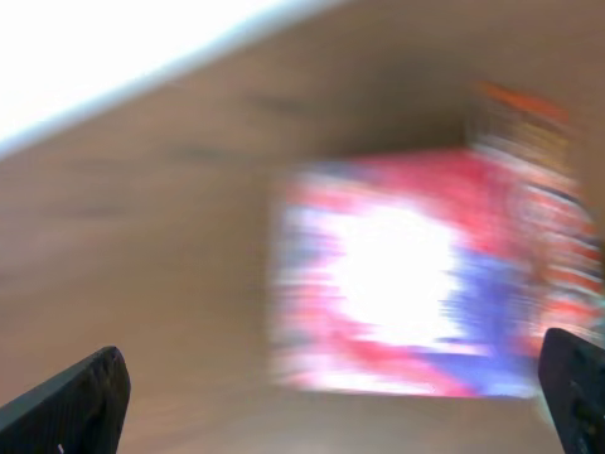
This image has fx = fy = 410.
Tell me the distance between pixel [458, 273] and pixel [564, 27].
1) 0.210 metres 2) 0.406 metres 3) 0.108 metres

1

Please report the distance between the lens and pixel [158, 34].
1) 0.606 metres 2) 0.309 metres

2

distance from camera to pixel [417, 56]?
1) 0.515 metres 2) 0.301 metres

2

Distance from pixel [1, 394] to pixel [158, 34]?
1) 0.296 metres 2) 0.162 metres 3) 0.540 metres 4) 0.089 metres

1

